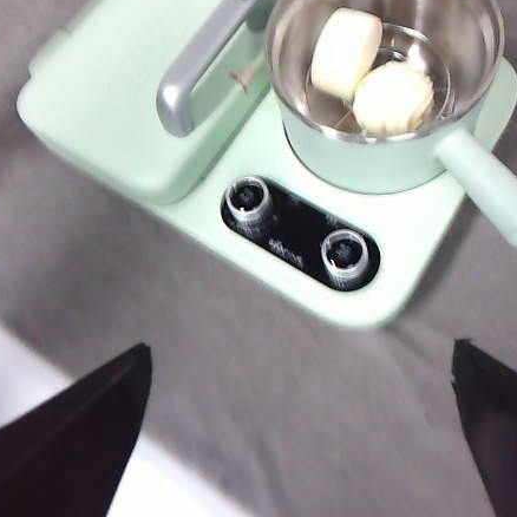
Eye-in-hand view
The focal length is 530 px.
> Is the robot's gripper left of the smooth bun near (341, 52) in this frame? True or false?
true
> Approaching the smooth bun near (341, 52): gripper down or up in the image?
up
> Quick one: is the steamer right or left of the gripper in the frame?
right
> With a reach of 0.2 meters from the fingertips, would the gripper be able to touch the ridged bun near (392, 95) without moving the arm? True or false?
false
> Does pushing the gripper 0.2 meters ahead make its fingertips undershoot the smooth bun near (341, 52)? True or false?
true
